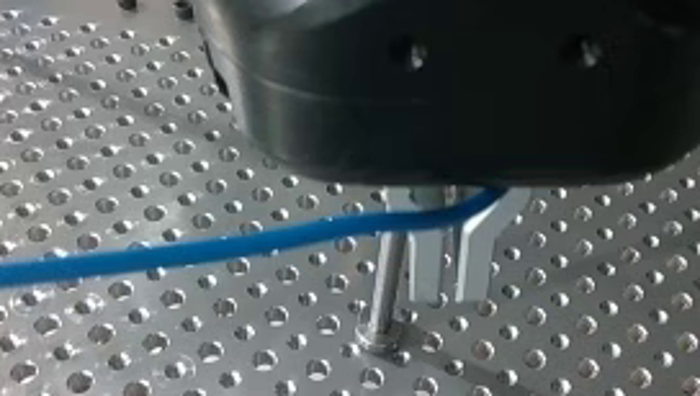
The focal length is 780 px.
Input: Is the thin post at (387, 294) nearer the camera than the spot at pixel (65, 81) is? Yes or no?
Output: yes
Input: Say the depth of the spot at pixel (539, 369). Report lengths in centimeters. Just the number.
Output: 29.0
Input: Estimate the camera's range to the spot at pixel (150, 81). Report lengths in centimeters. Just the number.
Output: 38.4
